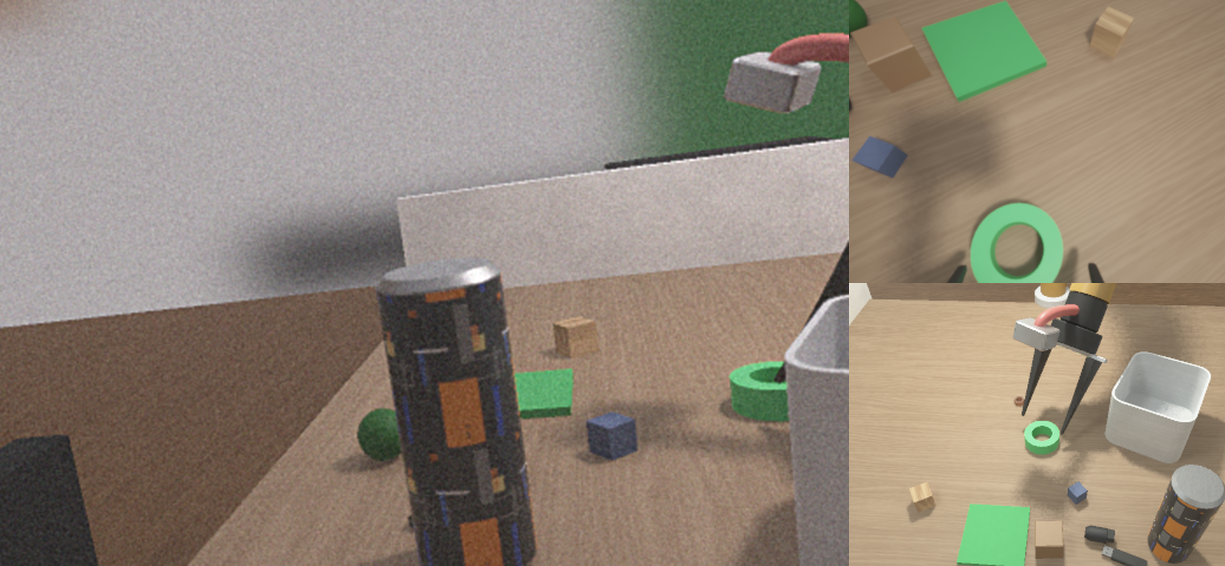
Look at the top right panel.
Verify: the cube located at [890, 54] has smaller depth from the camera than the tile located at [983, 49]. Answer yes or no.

Yes.

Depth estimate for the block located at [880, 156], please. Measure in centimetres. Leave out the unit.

16.8

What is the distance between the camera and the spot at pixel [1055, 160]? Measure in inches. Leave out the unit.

7.4

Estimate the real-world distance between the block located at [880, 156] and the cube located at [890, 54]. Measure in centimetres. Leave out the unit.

7.3

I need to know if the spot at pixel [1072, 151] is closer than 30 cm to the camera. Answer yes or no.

Yes.

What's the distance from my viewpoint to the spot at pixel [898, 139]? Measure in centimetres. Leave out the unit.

19.5

